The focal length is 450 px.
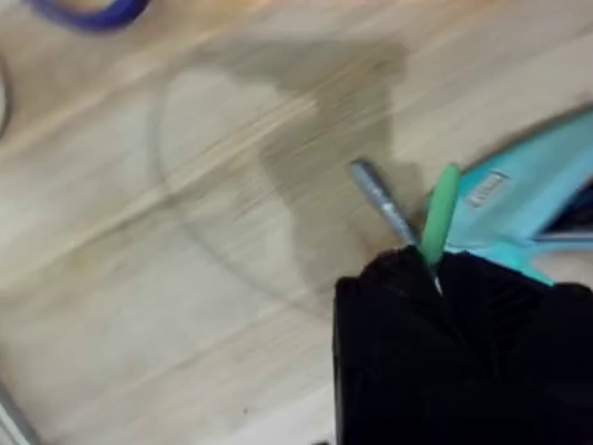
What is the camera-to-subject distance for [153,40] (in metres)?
0.37

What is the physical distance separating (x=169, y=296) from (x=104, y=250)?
0.07m

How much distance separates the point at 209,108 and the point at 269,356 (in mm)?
231

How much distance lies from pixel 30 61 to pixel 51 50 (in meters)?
0.02

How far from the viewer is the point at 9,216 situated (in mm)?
405

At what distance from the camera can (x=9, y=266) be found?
0.41 m

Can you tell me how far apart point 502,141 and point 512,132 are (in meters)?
0.01

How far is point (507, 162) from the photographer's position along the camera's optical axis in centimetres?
34.8

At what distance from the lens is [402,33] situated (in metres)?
0.36

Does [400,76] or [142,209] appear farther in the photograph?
[142,209]

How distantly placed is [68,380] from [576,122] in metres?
0.50

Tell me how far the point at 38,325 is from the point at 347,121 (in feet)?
1.09

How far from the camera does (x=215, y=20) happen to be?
0.36 metres

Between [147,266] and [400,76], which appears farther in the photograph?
[147,266]

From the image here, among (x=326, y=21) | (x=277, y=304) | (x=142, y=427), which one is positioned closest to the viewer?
(x=326, y=21)

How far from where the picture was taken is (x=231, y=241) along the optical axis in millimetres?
405

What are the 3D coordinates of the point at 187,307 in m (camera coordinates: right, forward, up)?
(-0.099, 0.419, -0.077)

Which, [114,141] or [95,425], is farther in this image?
[95,425]

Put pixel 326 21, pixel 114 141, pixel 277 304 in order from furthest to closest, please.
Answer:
pixel 277 304 > pixel 114 141 > pixel 326 21

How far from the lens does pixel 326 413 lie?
439 mm

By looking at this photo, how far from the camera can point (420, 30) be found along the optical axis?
14.26 inches

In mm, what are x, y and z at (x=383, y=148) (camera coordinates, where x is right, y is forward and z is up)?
(75, 384, 63)

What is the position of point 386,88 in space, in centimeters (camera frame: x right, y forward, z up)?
(7.5, 37.3, 11.2)
